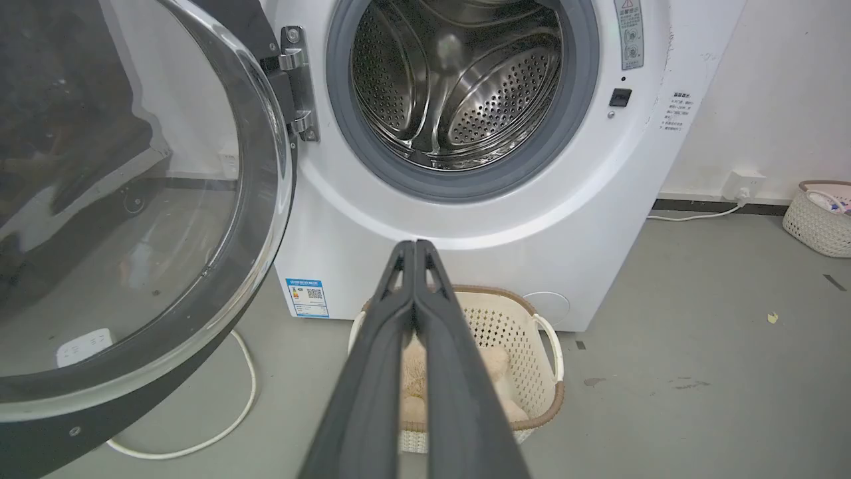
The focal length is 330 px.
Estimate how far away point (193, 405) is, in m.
0.551
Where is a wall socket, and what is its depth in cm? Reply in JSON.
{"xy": [746, 178], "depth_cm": 97.0}
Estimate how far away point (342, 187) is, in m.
0.500
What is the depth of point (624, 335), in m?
0.688
